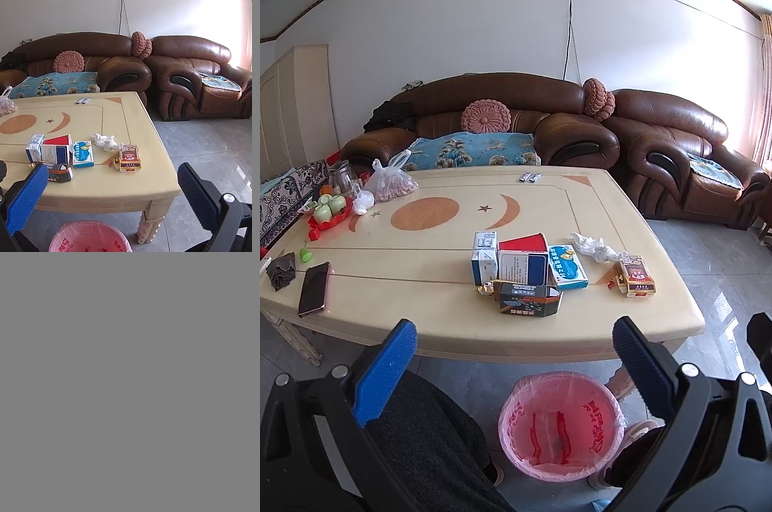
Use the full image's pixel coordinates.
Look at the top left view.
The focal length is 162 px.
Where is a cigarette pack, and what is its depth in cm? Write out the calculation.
Pixel: (129, 158)
Edges: (115, 161), (139, 156)
Apparent size = sqrt((139 - 115)^2 + (161 - 156)^2) = 25 px
Actual size ≈ 7.1 cm
Depth = focal length * actual size / apparent size = 162 * 7.1 / 25 = 46.0 cm
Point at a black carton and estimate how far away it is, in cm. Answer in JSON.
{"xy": [60, 172], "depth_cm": 37.7}
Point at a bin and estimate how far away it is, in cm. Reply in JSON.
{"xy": [89, 251], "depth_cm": 54.3}
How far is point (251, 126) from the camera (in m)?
1.458
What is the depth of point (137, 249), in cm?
56.0
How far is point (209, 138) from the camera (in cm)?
133.3
